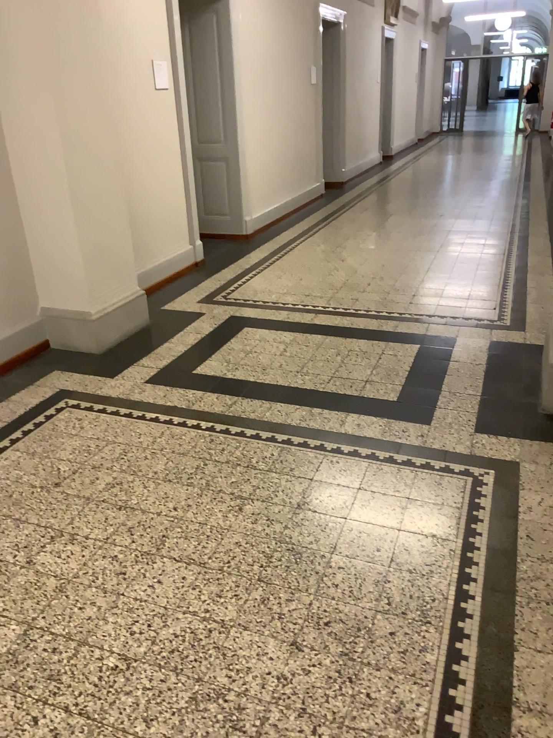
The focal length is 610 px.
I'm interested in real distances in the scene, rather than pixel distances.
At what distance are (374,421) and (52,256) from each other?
2.20 meters

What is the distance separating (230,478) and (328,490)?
419 mm

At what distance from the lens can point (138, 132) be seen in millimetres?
4594

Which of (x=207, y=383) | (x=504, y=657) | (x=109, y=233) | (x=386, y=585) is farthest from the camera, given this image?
(x=109, y=233)

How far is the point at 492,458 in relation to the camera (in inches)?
105

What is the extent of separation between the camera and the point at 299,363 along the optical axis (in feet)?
12.1

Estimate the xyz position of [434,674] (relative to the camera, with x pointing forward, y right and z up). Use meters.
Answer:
(1.70, 0.44, -0.86)

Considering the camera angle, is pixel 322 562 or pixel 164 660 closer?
pixel 164 660

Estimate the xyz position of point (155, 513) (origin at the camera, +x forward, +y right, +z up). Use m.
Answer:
(2.39, -0.48, -0.57)

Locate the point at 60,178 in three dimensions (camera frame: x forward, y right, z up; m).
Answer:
(3.50, -1.24, 1.07)

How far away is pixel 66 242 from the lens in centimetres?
366

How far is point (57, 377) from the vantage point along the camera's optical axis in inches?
142

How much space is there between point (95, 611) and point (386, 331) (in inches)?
107

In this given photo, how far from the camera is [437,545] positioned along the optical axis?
2186mm

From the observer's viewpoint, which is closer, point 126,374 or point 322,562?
point 322,562

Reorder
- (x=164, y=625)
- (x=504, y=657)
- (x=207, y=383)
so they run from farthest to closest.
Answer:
1. (x=207, y=383)
2. (x=164, y=625)
3. (x=504, y=657)

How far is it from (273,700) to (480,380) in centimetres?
223

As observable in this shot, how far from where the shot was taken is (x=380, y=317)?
171 inches

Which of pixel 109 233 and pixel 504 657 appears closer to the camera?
pixel 504 657

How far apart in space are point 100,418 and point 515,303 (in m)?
3.05

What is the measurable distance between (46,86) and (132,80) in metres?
1.17

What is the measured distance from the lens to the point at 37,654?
1.80 metres

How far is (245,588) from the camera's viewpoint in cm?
202
